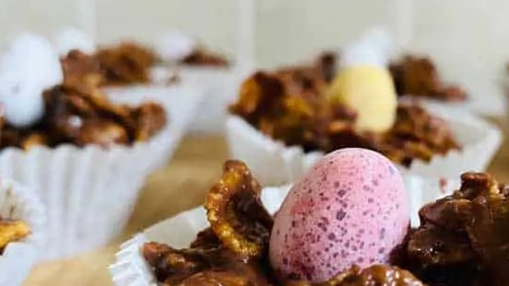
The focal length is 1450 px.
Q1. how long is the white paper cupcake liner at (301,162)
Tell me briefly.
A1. It's about 59 mm long.

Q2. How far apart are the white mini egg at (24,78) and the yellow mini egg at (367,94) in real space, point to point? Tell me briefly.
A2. 77 mm

